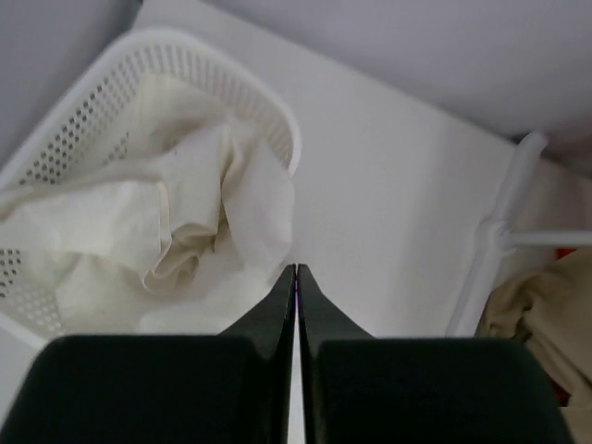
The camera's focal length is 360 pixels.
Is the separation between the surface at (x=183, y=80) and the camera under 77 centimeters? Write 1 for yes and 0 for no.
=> 1
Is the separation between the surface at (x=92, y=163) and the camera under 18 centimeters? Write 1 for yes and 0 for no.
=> 0
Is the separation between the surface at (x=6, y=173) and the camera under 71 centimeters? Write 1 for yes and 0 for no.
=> 1
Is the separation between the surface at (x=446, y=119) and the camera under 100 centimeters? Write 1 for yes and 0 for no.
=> 1
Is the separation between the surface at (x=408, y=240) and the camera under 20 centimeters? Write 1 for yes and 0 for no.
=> 0
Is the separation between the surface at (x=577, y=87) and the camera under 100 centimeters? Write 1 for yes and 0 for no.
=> 1
